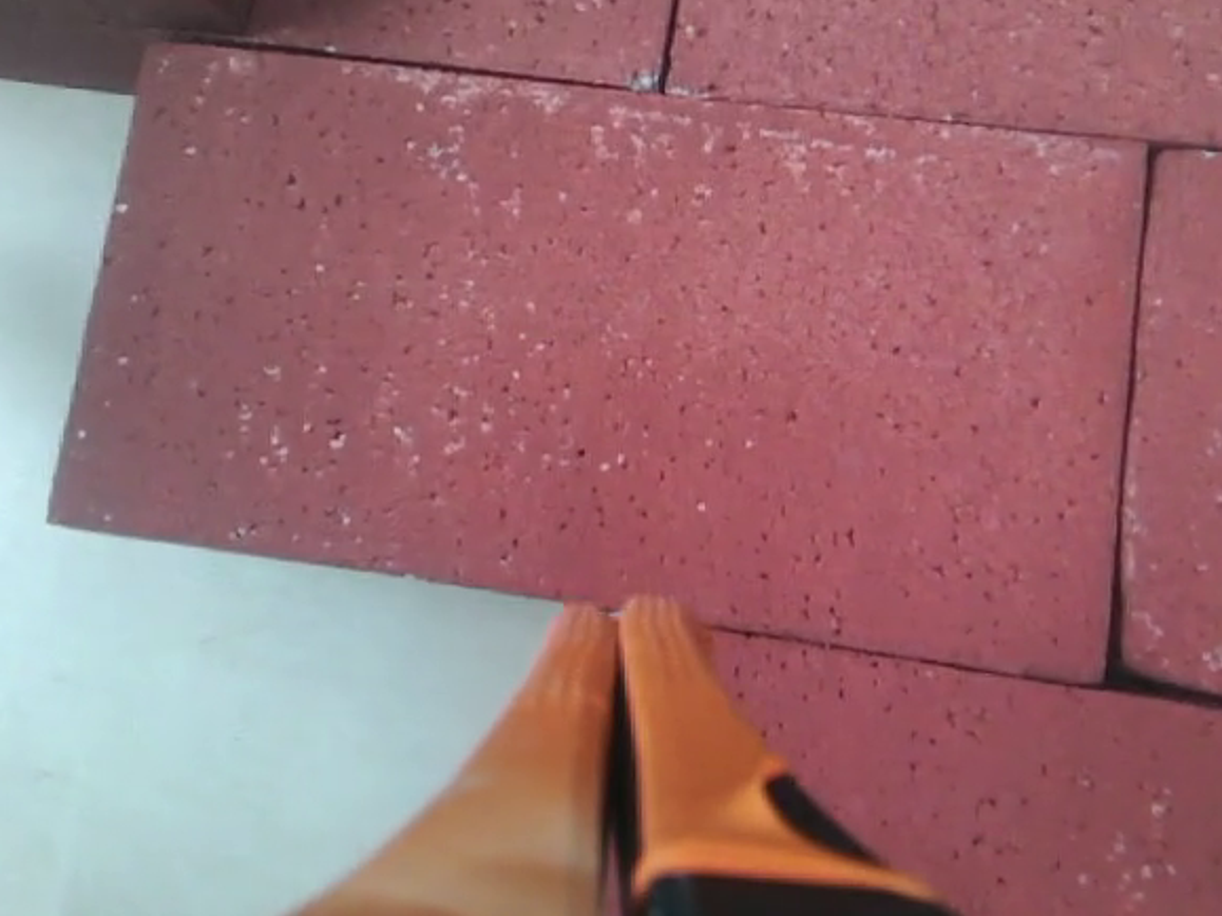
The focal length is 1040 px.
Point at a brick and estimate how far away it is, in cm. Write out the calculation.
Location: (779, 368)
Edge pixels: (96, 305), (1122, 414)
Apparent span = √((1122 - 96)² + (414 - 305)²) = 1032 px
Real span ≈ 24.0 cm
Distance from the camera = focal length × real span / apparent span = 1040 × 24.0 / 1032 = 24.2 cm
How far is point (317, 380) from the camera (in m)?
0.247
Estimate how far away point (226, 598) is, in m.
0.295
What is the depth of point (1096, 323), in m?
0.228
